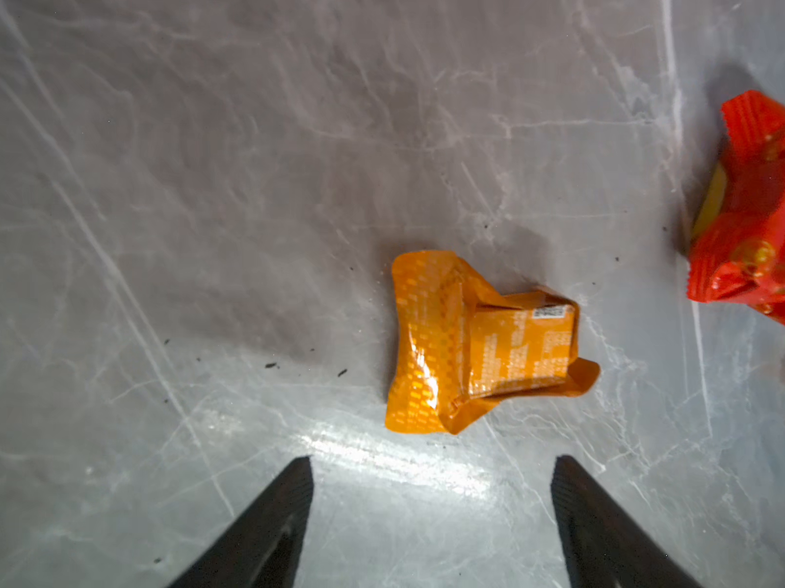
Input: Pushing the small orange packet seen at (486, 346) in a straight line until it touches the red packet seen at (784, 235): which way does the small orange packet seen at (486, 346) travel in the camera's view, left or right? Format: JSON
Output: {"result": "right"}
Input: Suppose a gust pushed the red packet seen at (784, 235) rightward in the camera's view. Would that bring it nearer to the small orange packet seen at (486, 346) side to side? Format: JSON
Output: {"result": "no"}
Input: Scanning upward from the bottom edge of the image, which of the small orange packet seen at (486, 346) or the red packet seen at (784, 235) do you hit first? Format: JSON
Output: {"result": "the small orange packet"}
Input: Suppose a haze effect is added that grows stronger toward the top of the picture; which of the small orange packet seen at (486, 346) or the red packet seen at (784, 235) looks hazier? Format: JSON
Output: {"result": "the red packet"}
